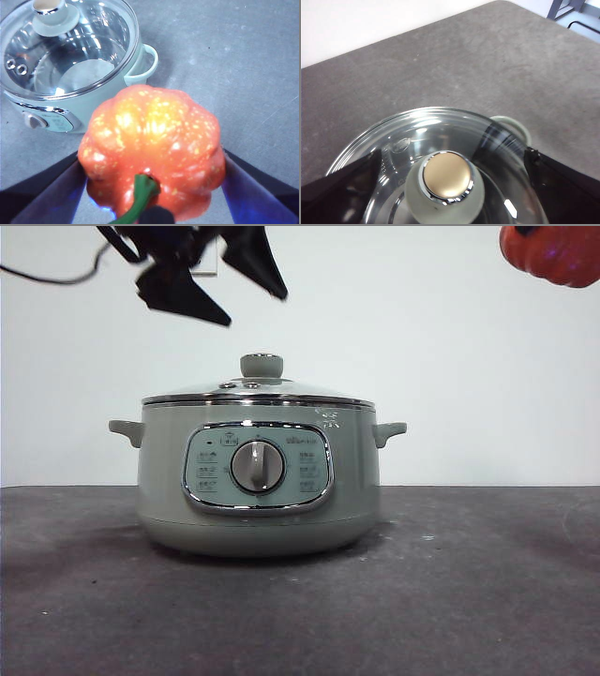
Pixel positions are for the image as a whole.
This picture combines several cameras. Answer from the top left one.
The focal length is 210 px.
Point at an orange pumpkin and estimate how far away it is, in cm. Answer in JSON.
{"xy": [154, 136], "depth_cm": 9.4}
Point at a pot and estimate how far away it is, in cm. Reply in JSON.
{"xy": [51, 122], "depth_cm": 32.8}
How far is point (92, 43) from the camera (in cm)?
43.8
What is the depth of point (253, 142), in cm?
38.6
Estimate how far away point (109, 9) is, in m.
0.384
